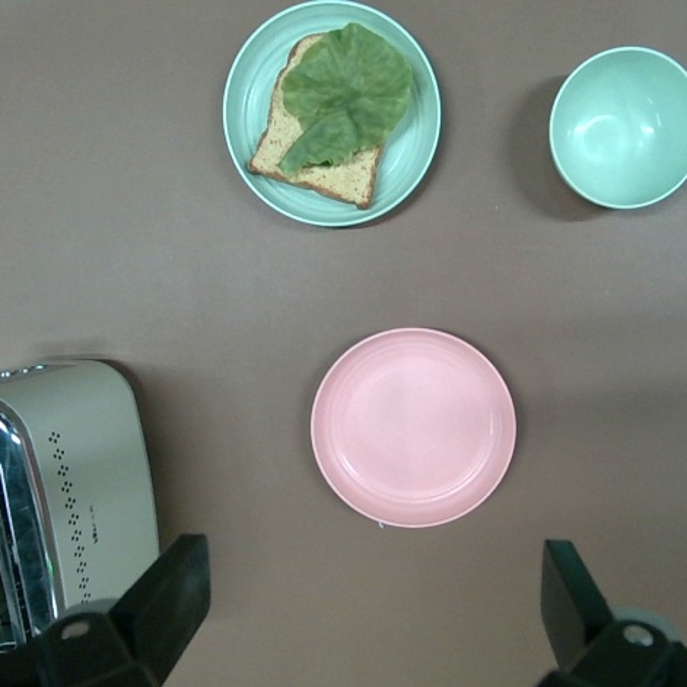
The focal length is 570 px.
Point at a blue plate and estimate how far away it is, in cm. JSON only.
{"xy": [264, 54], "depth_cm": 51.6}
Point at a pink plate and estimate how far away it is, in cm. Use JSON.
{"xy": [413, 416], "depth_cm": 56.5}
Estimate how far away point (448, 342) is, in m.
0.549
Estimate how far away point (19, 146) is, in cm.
53.5
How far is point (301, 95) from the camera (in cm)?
50.3
